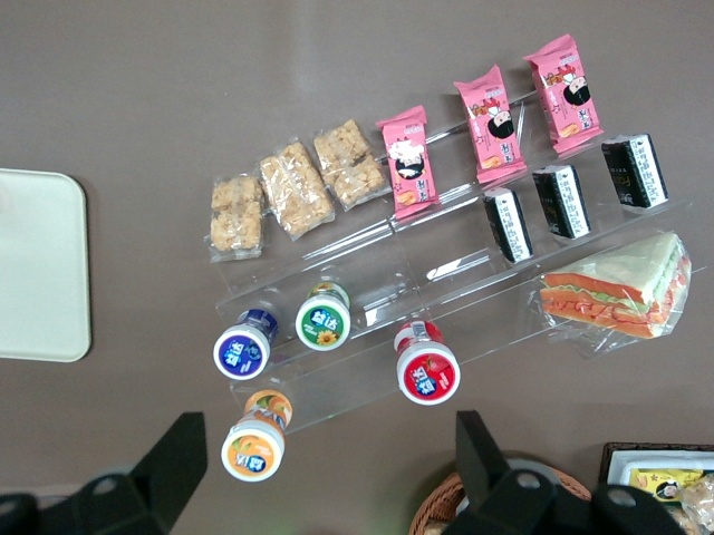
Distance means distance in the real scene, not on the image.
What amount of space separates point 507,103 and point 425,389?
0.337m

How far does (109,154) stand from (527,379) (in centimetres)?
66.1

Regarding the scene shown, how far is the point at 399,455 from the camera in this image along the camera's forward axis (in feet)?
2.130

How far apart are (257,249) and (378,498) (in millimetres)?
432

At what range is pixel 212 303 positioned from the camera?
0.606m

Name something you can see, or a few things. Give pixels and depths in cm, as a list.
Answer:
- green lid (324,319): 43.6 cm

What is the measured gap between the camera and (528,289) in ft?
1.977

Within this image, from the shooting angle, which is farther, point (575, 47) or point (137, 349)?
point (137, 349)

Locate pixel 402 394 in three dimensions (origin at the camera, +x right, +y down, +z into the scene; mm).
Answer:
(59, 185, 632)

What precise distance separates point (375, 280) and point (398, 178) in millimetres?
154

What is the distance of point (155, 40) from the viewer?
1.782 feet

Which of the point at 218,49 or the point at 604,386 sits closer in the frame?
the point at 218,49

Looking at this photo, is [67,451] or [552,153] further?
[67,451]

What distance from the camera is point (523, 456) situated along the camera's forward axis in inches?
25.56

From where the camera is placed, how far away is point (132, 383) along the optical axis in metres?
0.627

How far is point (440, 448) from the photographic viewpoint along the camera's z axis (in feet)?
2.123

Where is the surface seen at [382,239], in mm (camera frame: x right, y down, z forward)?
(27, -40, 588)

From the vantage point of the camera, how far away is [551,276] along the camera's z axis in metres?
0.432
